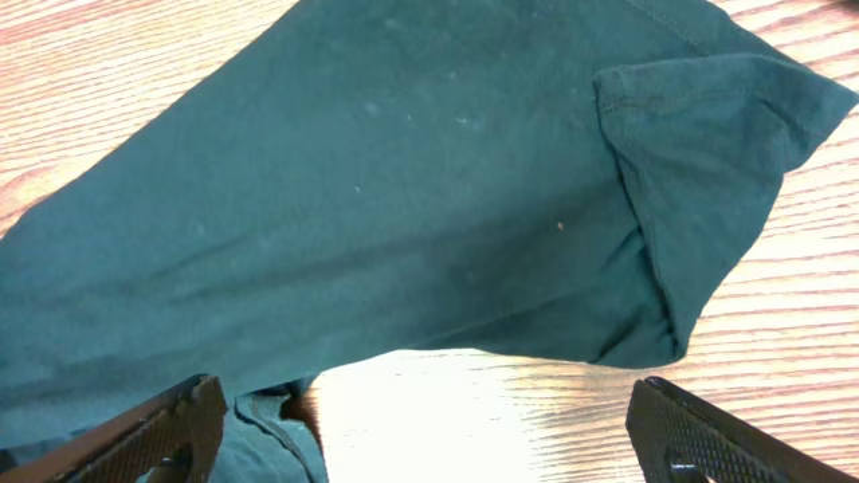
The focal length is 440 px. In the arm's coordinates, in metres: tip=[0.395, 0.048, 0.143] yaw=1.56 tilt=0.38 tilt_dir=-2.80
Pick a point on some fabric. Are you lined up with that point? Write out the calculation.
Fabric: at (458, 173)
Where the gripper would land: (464, 283)
Offset right in the picture ~ -0.004 m
Offset up in the picture ~ 0.061 m
Picture right, in the arm's axes = (cos(yaw), sin(yaw)) = (cos(1.56), sin(1.56)) = (0.011, 1.000)
Picture up, in the arm's axes = (-sin(yaw), cos(yaw)) = (-1.000, 0.011)
Move = offset right * picture right + offset up * picture up = -0.004 * (0.011, 1.000) + 0.061 * (-1.000, 0.011) = (-0.061, -0.003) m
Goal = tip + move = (0.395, 0.048) + (-0.061, -0.003) = (0.334, 0.045) m
Distance to move = sqrt((-0.061)**2 + (-0.003)**2) = 0.061 m
Lined up (within 0.02 m)? 0.061 >= 0.02, so no
